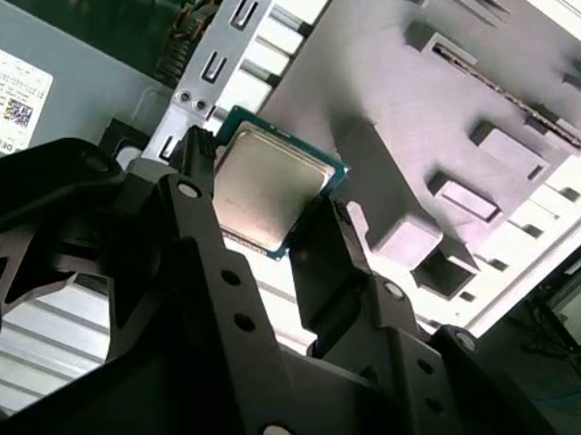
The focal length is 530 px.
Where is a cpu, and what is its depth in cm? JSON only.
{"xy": [267, 186], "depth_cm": 15.0}
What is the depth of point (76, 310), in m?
0.484
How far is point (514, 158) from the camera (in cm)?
38.0
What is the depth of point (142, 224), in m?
0.109
